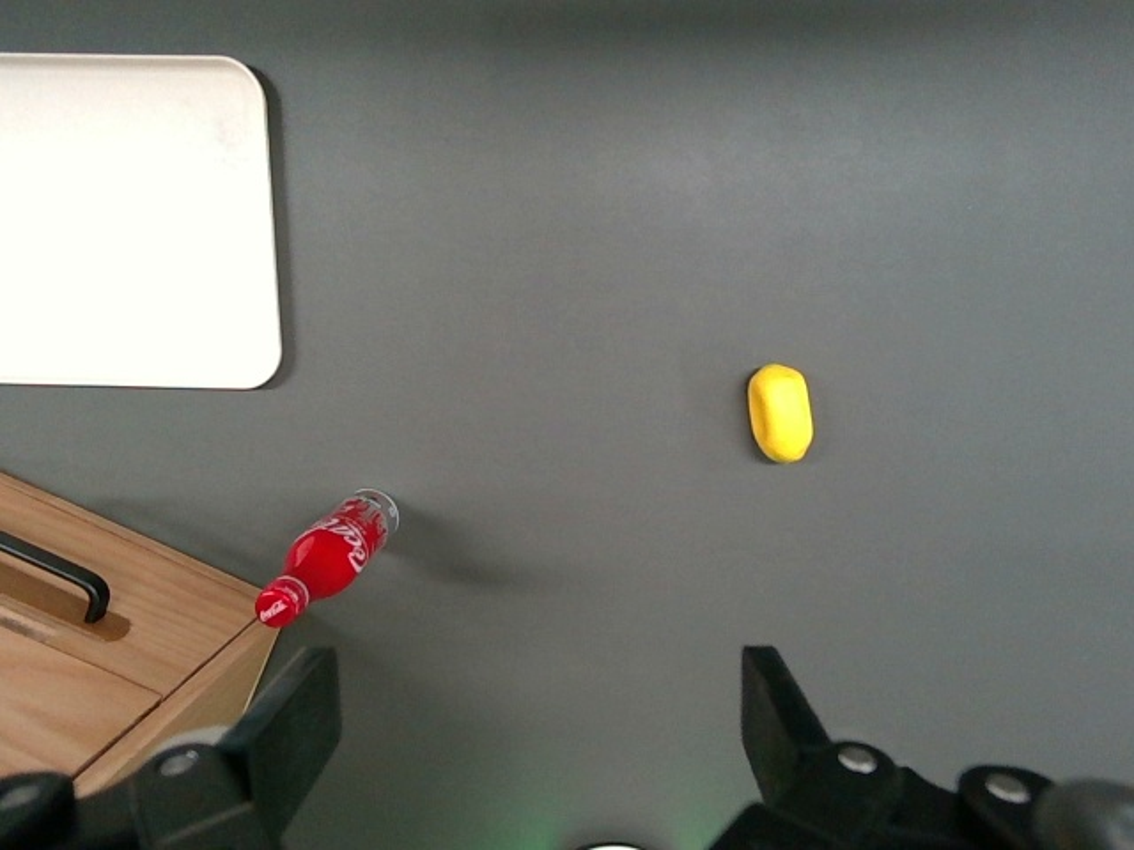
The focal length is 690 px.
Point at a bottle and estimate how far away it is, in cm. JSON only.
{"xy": [328, 556], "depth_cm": 50.1}
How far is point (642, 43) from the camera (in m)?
0.53
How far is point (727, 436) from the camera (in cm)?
59.5
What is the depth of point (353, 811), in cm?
68.2
